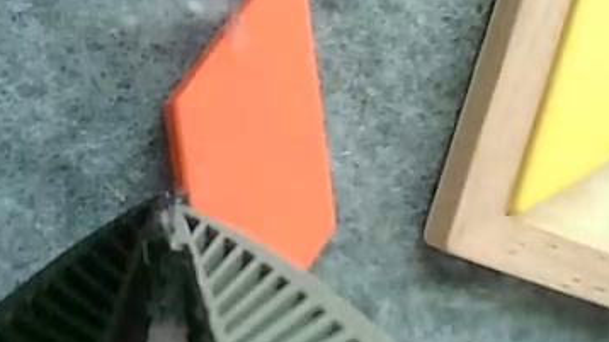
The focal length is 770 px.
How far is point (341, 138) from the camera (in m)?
0.135
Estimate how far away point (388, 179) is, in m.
0.137
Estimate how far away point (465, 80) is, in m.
0.141
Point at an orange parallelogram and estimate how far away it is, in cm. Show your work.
Location: (252, 119)
Endpoints: (165, 121), (322, 102)
Apparent size = √((322 − 165)² + (121 − 102)²) = 158 px
Physical size ≈ 2.6 cm
Distance = focal length × physical size ÷ apparent size = 770 × 2.6 ÷ 158 = 12.7 cm
